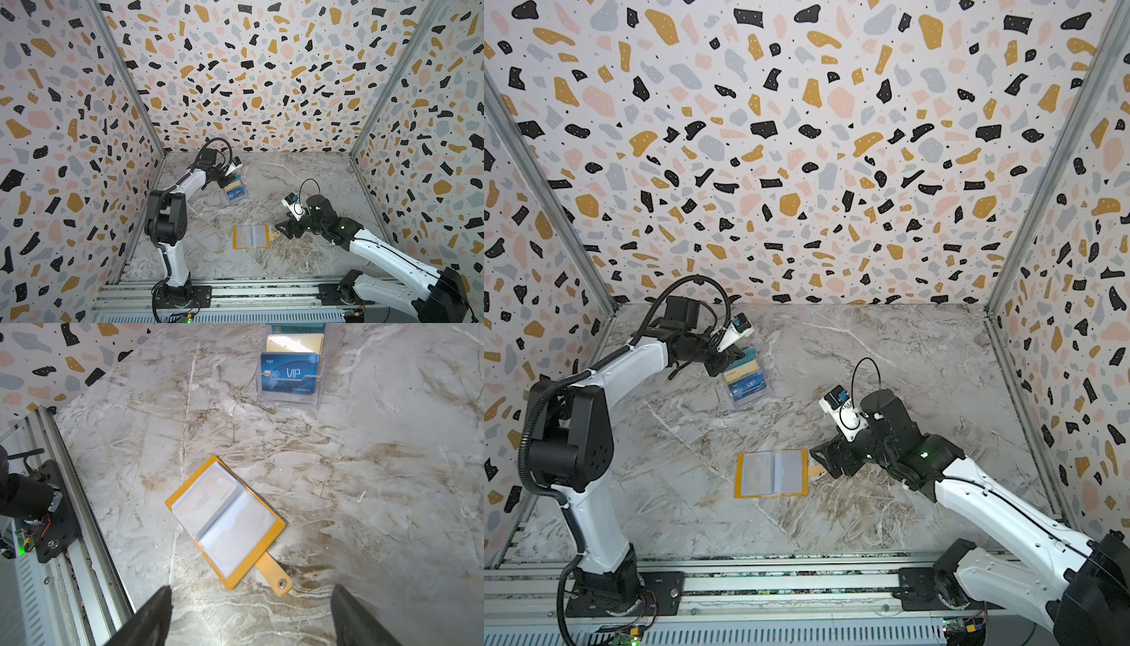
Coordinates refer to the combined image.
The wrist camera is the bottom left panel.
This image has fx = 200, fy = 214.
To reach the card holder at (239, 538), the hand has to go left.
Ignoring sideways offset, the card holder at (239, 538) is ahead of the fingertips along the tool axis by 13.9 cm.
